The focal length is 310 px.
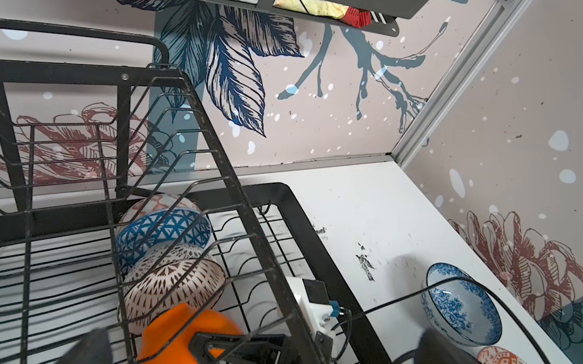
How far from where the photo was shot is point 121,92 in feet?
0.89

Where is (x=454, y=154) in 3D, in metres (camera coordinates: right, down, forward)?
(0.381, -0.064, 0.786)

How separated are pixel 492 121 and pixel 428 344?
74.6cm

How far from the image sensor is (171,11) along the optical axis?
38.8 cm

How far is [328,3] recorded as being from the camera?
0.30 metres

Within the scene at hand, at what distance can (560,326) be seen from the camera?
0.67 meters

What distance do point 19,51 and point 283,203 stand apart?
397mm

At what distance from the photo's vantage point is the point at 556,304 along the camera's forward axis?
66.6 cm

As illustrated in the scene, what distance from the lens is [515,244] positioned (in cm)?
70.9

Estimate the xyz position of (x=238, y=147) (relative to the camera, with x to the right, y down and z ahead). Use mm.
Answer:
(-107, -64, 611)

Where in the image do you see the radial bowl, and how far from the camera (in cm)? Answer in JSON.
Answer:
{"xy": [172, 282], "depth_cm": 30.2}

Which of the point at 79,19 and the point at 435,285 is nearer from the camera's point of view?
the point at 79,19

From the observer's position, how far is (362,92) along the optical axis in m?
0.67

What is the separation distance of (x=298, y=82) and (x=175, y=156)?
0.26 metres

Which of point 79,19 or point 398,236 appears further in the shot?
point 398,236

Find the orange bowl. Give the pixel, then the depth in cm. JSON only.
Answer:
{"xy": [172, 355], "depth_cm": 25.9}

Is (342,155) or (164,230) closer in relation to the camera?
(164,230)

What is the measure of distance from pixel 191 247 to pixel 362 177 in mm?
490

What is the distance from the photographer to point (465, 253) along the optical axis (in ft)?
2.25
